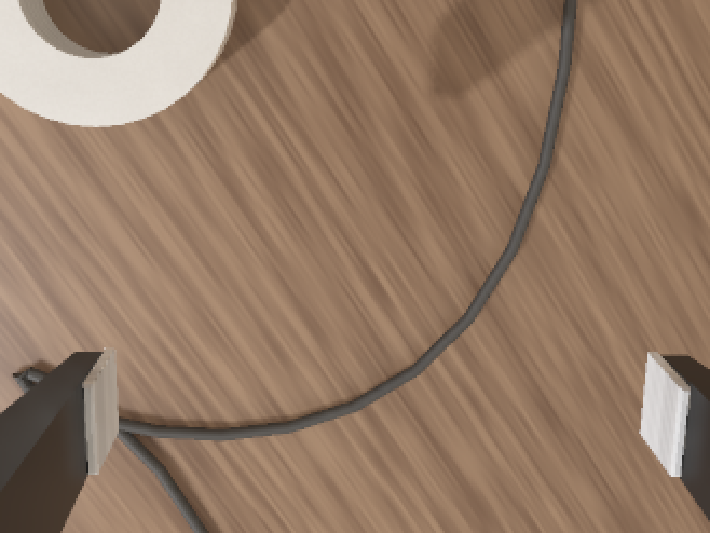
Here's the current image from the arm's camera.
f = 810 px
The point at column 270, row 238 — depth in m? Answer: ~0.214 m.
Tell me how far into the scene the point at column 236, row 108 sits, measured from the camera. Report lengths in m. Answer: ~0.203 m.
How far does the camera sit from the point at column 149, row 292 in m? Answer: ~0.216 m.
